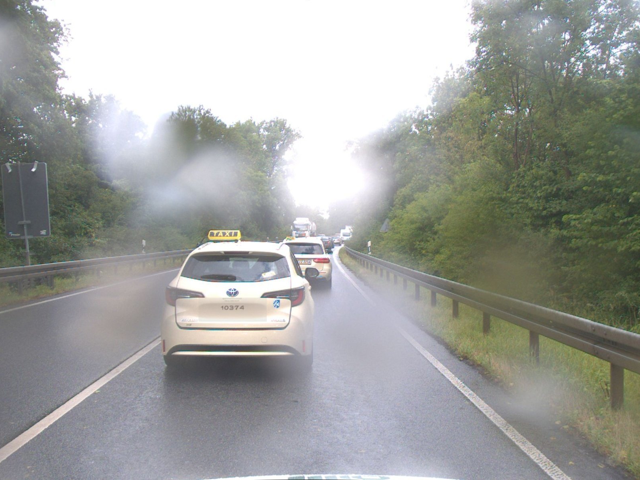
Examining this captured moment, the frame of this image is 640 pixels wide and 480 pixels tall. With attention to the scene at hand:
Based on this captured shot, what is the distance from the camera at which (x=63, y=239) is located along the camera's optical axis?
24.6m

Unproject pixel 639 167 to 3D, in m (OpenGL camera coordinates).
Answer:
(5.58, 1.21, -11.42)

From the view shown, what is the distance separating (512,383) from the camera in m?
6.66

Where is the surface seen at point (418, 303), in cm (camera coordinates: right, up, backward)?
(216, -131, -1422)

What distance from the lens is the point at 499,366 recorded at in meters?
7.28

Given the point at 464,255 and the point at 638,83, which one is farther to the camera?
the point at 464,255

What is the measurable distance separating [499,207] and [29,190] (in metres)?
13.8

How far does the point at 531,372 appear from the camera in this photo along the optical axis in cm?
701

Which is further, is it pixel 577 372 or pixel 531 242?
pixel 531 242

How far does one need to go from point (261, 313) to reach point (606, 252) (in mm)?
9022

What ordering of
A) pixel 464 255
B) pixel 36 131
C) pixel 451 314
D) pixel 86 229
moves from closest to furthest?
pixel 451 314, pixel 36 131, pixel 464 255, pixel 86 229

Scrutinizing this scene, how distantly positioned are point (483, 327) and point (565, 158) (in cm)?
867

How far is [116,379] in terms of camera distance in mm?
6836

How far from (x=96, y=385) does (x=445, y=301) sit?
8851mm

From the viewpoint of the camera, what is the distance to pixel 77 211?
30.1m

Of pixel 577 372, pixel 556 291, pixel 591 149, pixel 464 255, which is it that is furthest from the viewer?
pixel 464 255

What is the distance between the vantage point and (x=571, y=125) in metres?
14.8

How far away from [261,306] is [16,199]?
45.9ft

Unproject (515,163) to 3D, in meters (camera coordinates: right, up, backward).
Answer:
(6.61, 2.50, -22.07)

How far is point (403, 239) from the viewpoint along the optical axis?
102ft

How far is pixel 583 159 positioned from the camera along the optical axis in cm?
1544

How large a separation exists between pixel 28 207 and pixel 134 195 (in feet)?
67.9

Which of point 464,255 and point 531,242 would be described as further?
point 464,255
